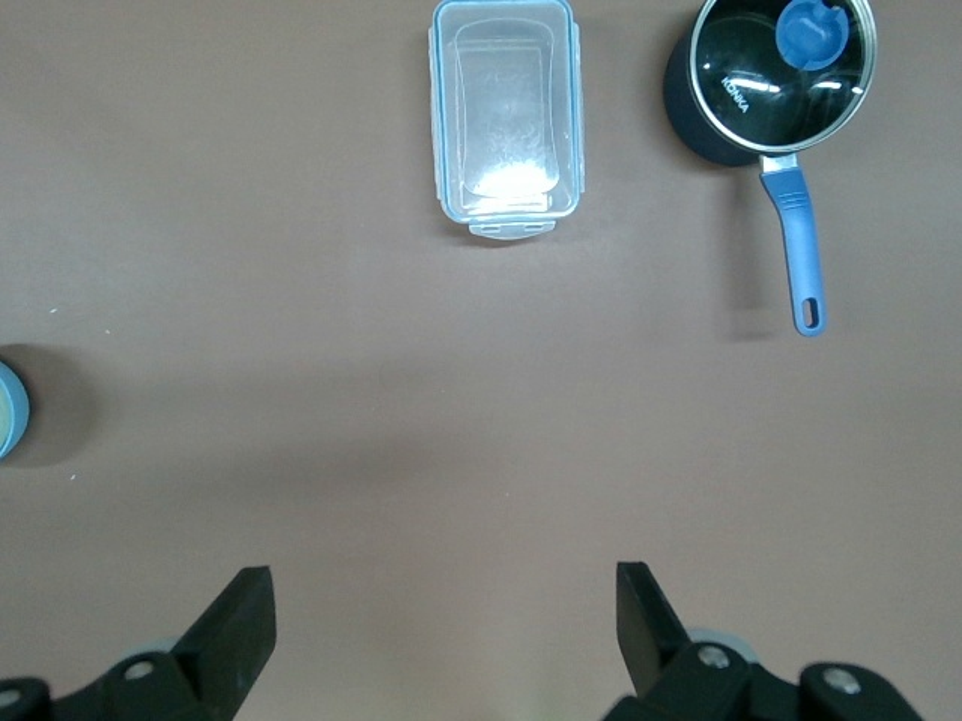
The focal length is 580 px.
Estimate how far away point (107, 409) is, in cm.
63.3
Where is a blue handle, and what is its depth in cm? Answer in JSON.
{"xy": [786, 187], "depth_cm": 56.1}
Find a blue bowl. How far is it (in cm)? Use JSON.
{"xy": [15, 404], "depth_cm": 58.6}
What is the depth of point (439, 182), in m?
0.560
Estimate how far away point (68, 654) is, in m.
0.668
